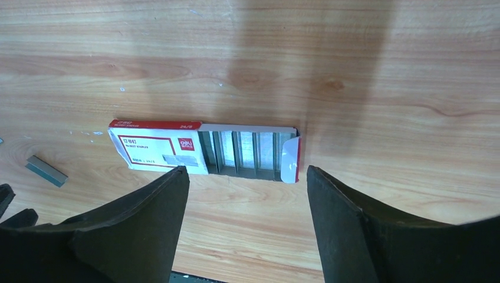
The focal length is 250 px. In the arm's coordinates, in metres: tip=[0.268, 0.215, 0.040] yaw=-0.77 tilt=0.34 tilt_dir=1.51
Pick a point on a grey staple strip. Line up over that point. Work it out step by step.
Grey staple strip: at (46, 171)
Where the gripper would land: (245, 149)
Gap right in the image ≈ -0.193 m
Gap up in the image ≈ -0.056 m
Image right, in the arm's axes = (cos(yaw), sin(yaw)) = (cos(-0.77), sin(-0.77)) = (0.718, -0.696)
Image up, in the arm's axes = (-sin(yaw), cos(yaw)) = (0.696, 0.718)
Move = gap right × image right + gap up × image up = -0.193 × (0.718, -0.696) + (-0.056) × (0.696, 0.718) = (-0.178, 0.094) m
Goal = tip + move = (0.268, 0.215) + (-0.178, 0.094) = (0.090, 0.309) m
Length of the move = √((-0.178)² + 0.094²) = 0.201 m
Lined up before the move (within 0.02 m)? 0.201 ≥ 0.02, so no
